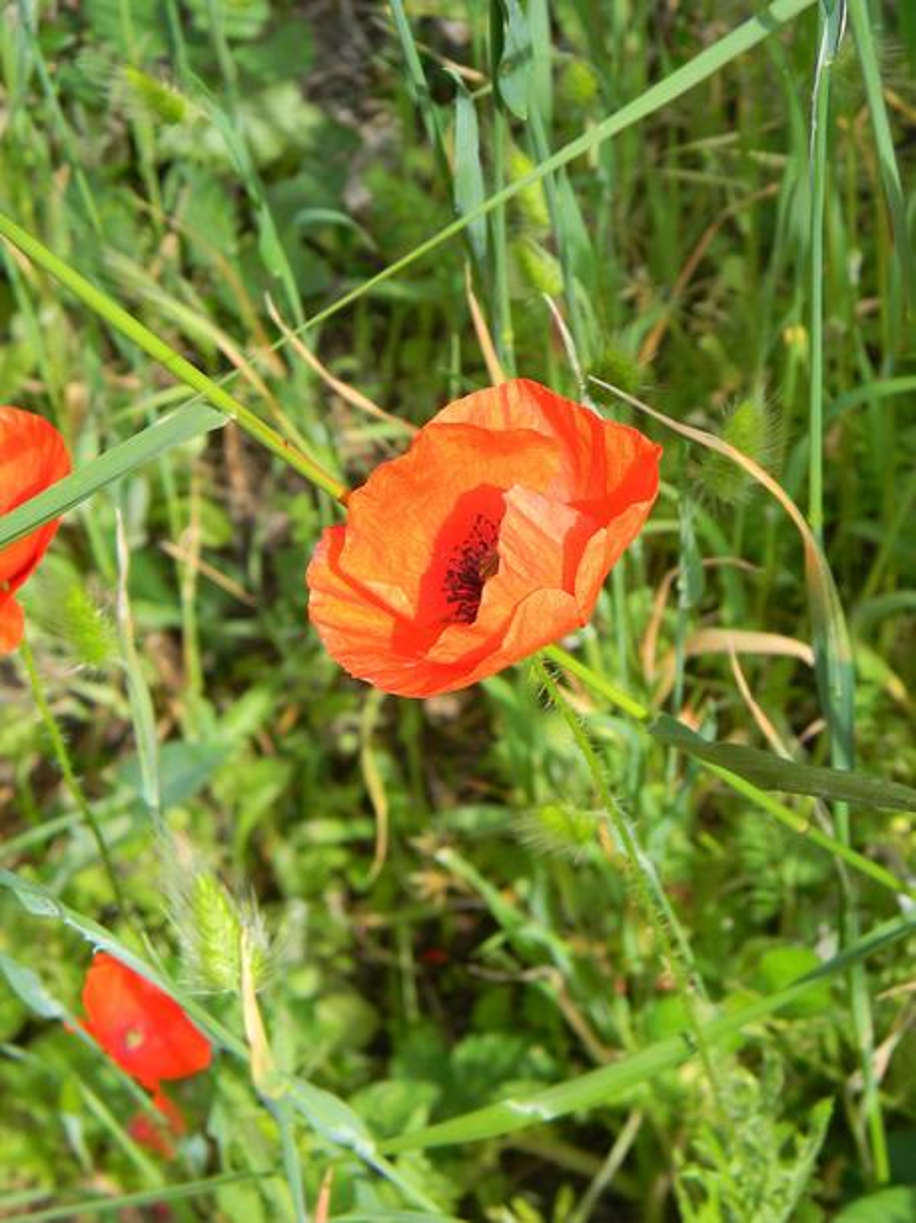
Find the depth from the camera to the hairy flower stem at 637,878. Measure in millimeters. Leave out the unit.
446
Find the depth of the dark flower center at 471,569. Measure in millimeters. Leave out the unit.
462
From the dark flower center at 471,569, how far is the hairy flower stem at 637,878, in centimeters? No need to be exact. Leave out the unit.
7
